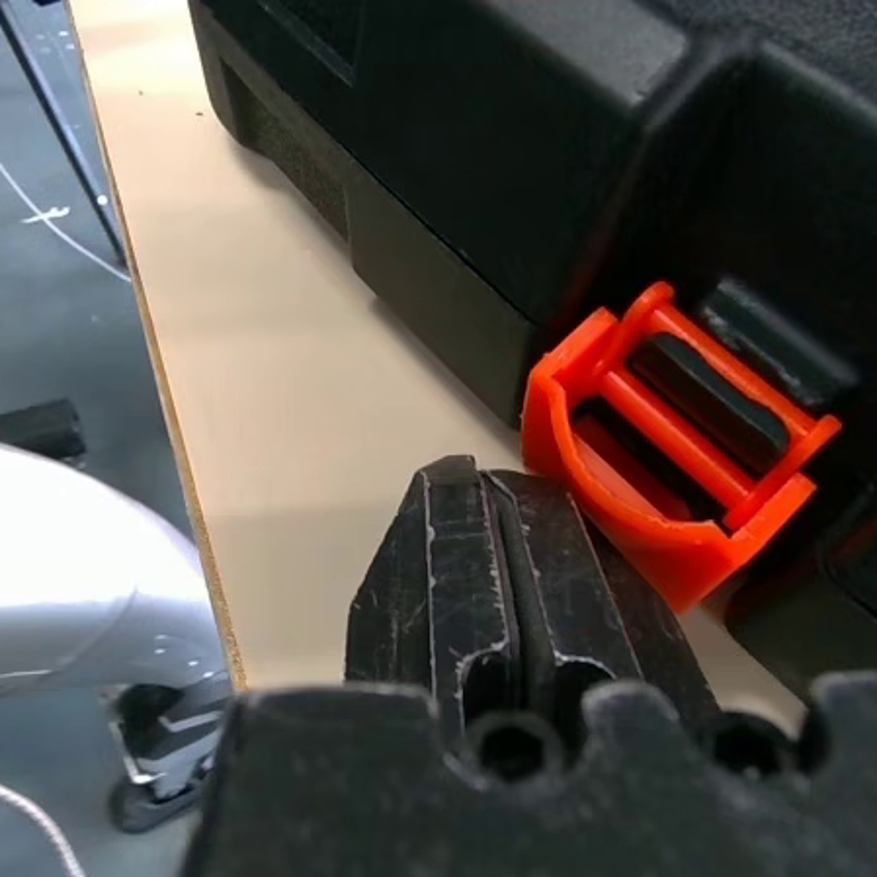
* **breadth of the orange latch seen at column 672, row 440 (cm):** 2.9
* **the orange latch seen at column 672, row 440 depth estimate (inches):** 3.4
